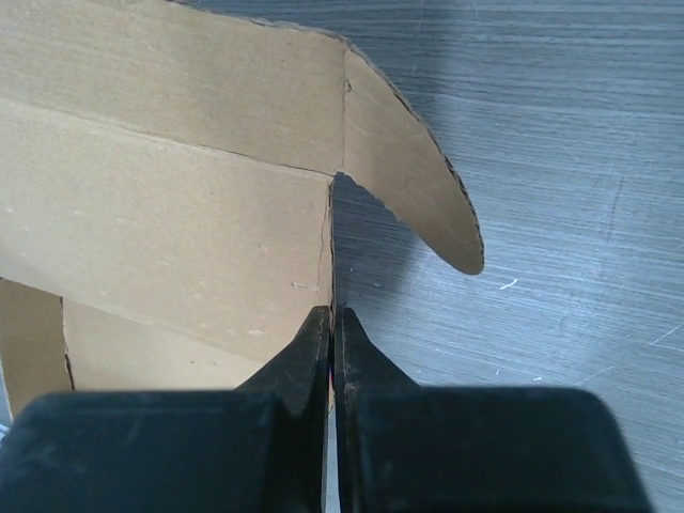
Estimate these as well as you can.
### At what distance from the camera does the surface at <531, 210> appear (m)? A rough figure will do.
Somewhere near 0.25 m.

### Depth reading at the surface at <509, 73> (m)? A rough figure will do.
The surface at <509, 73> sits about 0.23 m away.

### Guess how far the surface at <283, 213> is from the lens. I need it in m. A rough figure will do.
0.18 m.

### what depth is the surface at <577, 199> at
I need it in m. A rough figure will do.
Roughly 0.24 m.

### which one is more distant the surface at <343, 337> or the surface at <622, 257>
Probably the surface at <622, 257>.

